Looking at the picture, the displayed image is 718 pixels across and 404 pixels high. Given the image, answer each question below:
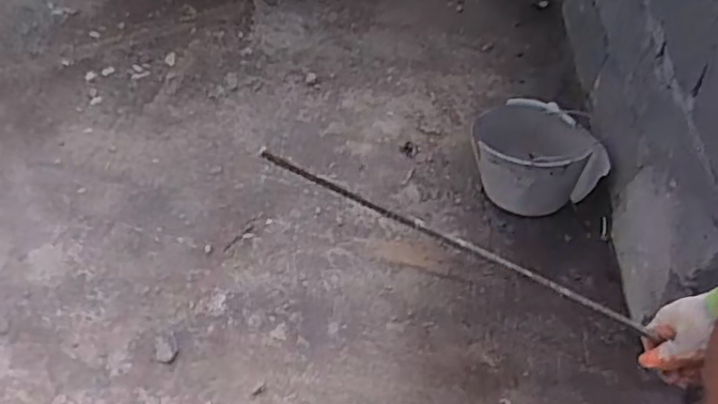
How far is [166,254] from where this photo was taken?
62.43 inches

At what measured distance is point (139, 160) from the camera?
1749 mm

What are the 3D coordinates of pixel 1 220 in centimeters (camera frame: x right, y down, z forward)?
(-85.4, 4.5, 163.1)

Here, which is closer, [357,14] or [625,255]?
[625,255]

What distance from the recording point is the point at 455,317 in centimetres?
148.3

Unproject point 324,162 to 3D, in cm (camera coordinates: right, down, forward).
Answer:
(-8.7, -9.8, 172.0)

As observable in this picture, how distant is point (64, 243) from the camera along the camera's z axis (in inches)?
63.25

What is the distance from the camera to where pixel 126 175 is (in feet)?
5.622

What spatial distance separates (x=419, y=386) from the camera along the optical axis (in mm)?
1398

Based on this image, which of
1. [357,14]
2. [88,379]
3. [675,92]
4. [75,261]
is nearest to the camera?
[675,92]

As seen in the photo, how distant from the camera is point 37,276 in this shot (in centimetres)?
156.0

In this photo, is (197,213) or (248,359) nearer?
(248,359)

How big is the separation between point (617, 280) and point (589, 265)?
0.069 meters

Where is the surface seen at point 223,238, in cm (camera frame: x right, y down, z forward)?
(-32.1, 8.8, 162.1)

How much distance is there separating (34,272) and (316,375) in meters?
0.703

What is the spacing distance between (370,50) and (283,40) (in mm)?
258

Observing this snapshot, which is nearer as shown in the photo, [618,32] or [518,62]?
[618,32]

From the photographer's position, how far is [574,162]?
4.832ft

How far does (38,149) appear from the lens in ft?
5.879

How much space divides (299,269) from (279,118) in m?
0.477

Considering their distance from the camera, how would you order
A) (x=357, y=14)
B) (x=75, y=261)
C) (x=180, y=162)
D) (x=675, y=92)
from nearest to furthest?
(x=675, y=92), (x=75, y=261), (x=180, y=162), (x=357, y=14)

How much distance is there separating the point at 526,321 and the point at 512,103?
19.61 inches

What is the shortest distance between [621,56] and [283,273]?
0.891 meters
